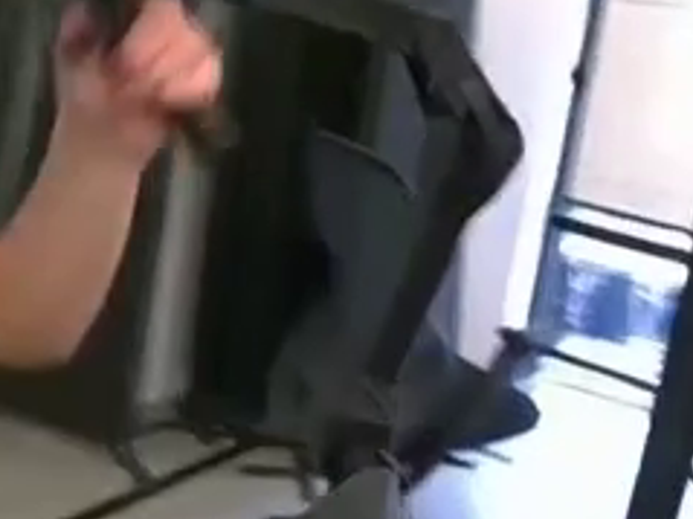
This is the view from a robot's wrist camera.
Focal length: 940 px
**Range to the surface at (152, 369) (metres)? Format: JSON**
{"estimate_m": 3.32}

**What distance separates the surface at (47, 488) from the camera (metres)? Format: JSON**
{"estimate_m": 2.88}

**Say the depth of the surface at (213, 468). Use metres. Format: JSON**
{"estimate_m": 3.17}

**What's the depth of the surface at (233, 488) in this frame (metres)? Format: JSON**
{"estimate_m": 3.04}

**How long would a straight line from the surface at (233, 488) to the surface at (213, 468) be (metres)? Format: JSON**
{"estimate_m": 0.16}

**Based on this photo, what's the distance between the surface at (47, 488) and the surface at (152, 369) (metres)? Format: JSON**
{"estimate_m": 0.58}

